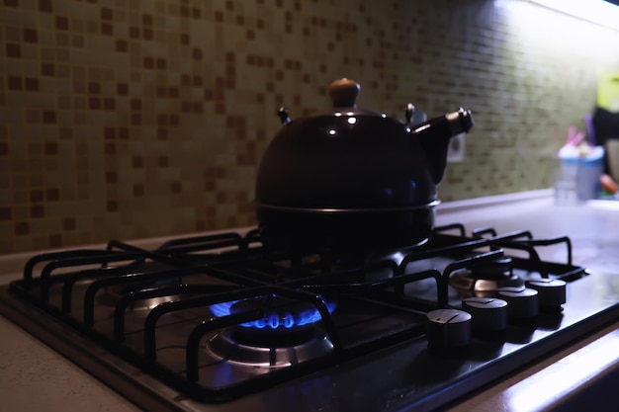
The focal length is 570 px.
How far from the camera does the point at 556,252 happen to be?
1.00m

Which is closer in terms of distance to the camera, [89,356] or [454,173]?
[89,356]

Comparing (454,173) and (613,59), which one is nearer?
(454,173)

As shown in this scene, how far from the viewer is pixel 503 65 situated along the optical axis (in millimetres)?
1662

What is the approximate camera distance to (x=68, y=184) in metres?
0.82

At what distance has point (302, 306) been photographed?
0.57 meters

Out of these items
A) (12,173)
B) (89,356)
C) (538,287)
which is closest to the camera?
(89,356)

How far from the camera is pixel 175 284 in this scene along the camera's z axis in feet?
2.22

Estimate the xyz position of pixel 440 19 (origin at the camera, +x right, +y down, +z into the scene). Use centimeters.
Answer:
(32, -46, 140)

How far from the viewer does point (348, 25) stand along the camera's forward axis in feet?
3.84

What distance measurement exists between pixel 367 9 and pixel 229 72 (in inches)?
15.2

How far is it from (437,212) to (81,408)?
1116mm

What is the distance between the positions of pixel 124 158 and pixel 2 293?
0.28 m

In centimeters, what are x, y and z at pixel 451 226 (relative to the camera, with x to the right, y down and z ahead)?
(25, 4, 99)

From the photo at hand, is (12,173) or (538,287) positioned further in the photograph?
(12,173)

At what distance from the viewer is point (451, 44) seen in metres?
1.44

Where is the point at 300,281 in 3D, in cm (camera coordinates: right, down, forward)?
(-1, 7, 55)

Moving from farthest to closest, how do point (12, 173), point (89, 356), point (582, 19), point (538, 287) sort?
point (582, 19) → point (12, 173) → point (538, 287) → point (89, 356)

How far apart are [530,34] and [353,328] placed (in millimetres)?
1544

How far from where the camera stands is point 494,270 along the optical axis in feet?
2.34

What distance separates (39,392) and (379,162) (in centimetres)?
42

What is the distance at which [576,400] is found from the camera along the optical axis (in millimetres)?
418

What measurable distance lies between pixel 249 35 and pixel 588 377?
0.78m
